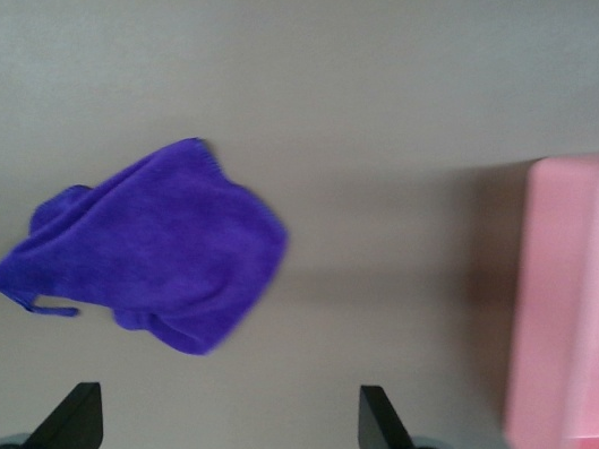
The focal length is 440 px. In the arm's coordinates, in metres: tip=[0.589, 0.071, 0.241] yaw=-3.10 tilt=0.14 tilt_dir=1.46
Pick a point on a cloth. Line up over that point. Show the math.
Cloth: pixel (144, 244)
Where the gripper would land: (255, 234)
Offset right in the image ~ -0.100 m
Offset up in the image ~ -0.007 m
Image right, in the arm's axes = (cos(yaw), sin(yaw)) = (cos(-3.10), sin(-3.10)) = (-0.999, -0.042)
Image up, in the arm's axes = (-sin(yaw), cos(yaw)) = (0.042, -0.999)
Move = offset right * image right + offset up * image up = -0.100 * (-0.999, -0.042) + (-0.007) * (0.042, -0.999) = (0.100, 0.011) m
Target = tip + move = (0.589, 0.071) + (0.100, 0.011) = (0.689, 0.082) m
Length of the move = sqrt(0.100**2 + 0.011**2) = 0.101 m
Lined up before the move (within 0.02 m)? 0.101 >= 0.02, so no
